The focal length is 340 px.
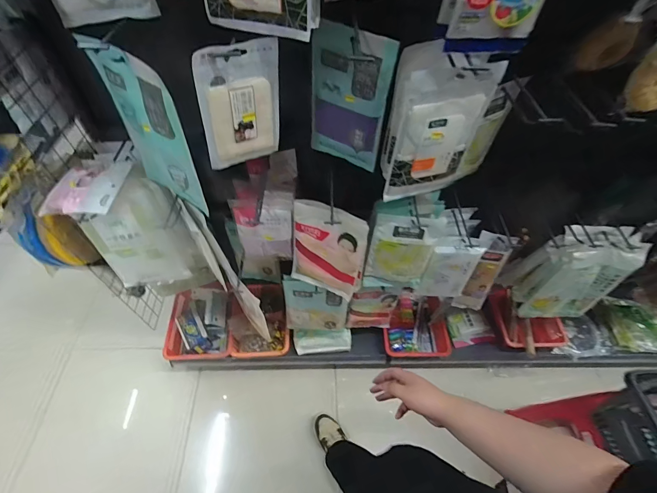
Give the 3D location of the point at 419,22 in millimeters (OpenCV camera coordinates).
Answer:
(171, -422, 631)

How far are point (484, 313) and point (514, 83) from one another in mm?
1043

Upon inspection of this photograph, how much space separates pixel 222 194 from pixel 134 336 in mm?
1047

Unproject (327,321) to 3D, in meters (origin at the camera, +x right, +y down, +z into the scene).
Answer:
(-0.002, 0.266, 1.189)

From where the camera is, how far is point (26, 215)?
30.25 inches

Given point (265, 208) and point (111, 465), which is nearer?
point (265, 208)

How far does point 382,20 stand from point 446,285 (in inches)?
26.91

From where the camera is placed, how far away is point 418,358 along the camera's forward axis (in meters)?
1.357

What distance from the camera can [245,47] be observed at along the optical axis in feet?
1.556

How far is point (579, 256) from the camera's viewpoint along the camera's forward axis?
0.880m

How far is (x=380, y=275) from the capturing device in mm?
955

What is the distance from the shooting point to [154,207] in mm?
833

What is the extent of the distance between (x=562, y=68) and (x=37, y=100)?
1124mm

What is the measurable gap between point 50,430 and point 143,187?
1.356 m

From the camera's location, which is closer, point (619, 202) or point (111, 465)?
point (619, 202)

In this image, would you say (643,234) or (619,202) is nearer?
(643,234)

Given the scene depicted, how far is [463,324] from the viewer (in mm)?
1427

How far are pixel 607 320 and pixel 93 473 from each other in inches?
92.98

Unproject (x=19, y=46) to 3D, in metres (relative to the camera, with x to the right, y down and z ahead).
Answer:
(-0.638, -0.414, 0.693)

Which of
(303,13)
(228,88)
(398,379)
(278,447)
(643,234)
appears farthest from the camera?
(278,447)

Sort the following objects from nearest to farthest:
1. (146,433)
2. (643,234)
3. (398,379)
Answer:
(398,379) < (643,234) < (146,433)

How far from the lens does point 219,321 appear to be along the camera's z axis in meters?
1.341

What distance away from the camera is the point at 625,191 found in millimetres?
941
